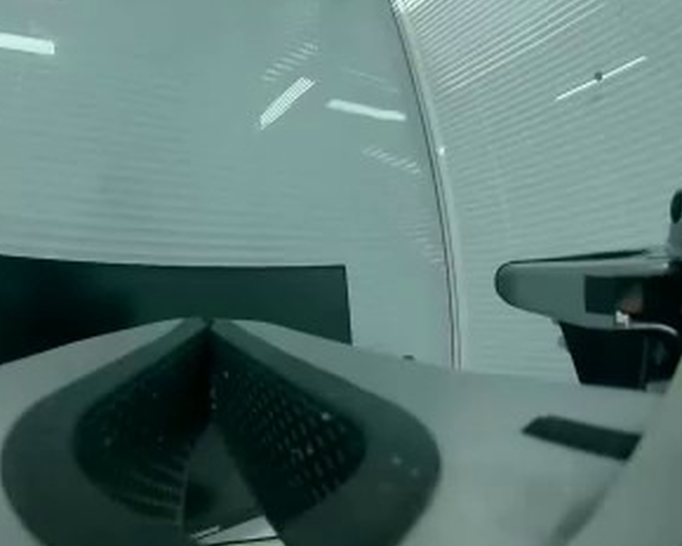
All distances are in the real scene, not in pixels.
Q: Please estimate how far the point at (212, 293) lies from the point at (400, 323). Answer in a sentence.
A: It comes to 58.5 cm.
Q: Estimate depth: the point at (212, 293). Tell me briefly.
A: Looks like 45.3 cm.
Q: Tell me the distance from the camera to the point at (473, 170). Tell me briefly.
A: About 97.1 cm.
